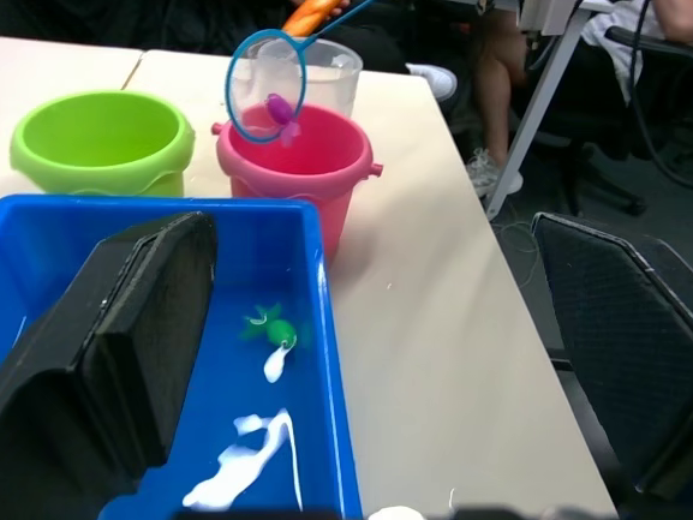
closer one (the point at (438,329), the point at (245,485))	The point at (245,485).
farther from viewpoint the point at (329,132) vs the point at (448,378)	The point at (329,132).
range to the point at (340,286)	35.5 cm.
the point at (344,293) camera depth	35.0 cm.
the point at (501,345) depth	33.8 cm.
